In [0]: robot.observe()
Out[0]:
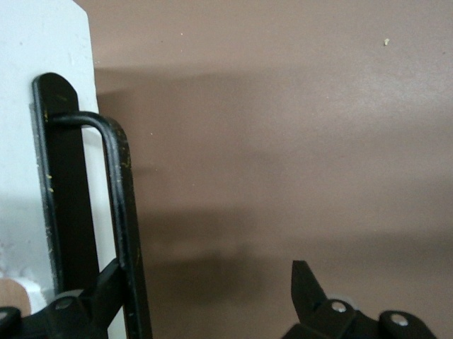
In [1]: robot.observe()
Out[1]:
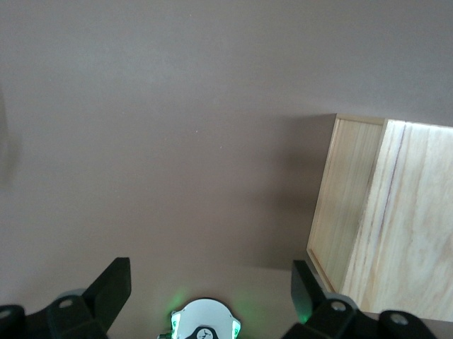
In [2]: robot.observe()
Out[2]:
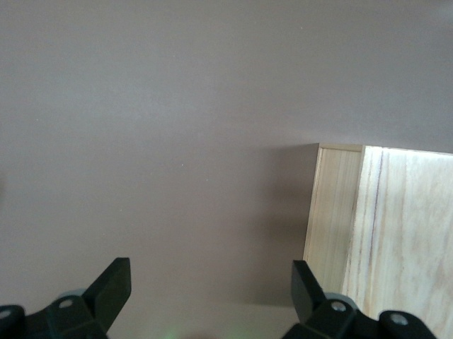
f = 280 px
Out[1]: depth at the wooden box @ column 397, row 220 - 45 centimeters
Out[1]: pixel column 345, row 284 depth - 48 centimeters
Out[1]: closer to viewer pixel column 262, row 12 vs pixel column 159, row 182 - pixel column 262, row 12
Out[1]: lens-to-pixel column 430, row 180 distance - 43 centimeters
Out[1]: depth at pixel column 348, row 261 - 47 centimeters
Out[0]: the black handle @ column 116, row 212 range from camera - 13 centimeters
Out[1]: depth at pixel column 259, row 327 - 75 centimeters
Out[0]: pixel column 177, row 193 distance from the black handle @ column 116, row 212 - 16 centimeters
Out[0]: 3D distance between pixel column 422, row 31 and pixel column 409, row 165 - 12 centimeters
